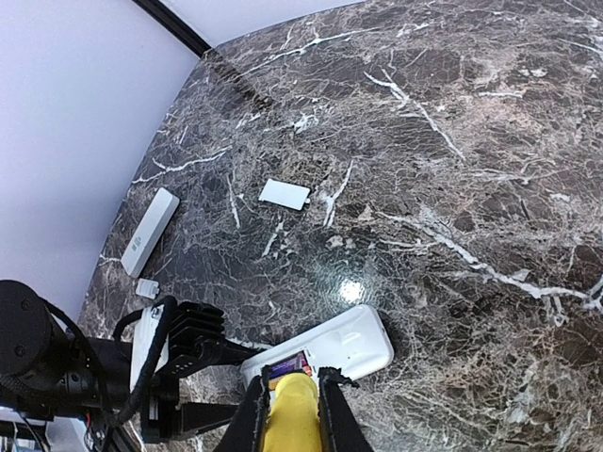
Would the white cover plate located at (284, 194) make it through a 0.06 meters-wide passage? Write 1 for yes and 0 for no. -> 1
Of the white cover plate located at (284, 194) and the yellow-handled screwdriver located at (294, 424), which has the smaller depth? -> The yellow-handled screwdriver
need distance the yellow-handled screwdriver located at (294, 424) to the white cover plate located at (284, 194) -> Approx. 27.8 centimeters
